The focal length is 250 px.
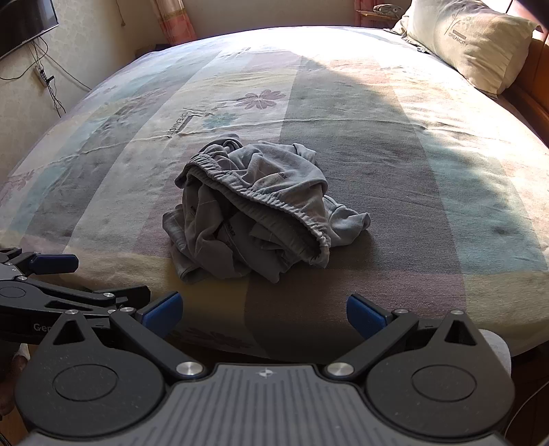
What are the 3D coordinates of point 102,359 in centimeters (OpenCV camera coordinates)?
(-4.5, 3.4, 5.4)

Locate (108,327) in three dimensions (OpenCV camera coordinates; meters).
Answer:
(-0.056, 0.033, 0.074)

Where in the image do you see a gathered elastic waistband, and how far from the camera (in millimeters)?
[275,202], 222 millimeters

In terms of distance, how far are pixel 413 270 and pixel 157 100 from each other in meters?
0.747

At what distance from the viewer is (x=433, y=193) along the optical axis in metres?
0.293

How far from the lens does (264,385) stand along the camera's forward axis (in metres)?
0.053

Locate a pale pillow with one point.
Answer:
(480, 45)

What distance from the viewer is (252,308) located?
255mm

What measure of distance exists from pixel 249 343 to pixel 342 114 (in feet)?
1.360

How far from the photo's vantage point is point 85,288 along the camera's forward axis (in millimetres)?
324

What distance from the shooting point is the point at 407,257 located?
0.824ft

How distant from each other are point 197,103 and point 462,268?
0.622 meters

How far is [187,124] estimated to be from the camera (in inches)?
19.40

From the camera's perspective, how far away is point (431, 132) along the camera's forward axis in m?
0.370

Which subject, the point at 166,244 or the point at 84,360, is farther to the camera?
the point at 166,244

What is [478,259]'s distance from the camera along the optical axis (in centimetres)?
22.7

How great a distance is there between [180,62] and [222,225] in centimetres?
105.8

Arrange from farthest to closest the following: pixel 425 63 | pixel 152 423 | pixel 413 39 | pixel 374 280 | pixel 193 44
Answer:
pixel 193 44 → pixel 413 39 → pixel 425 63 → pixel 374 280 → pixel 152 423

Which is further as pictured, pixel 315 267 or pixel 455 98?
pixel 455 98
